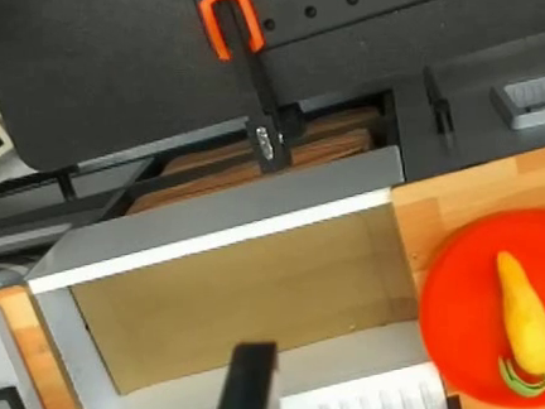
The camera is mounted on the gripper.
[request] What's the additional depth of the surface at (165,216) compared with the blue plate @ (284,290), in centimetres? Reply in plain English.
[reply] The camera can't see the blue plate from here.
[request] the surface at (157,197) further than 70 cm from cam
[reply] Yes
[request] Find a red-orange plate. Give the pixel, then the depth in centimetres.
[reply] (461,306), 77.2 cm
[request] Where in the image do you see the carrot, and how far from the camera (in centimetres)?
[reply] (525,312), 72.9 cm
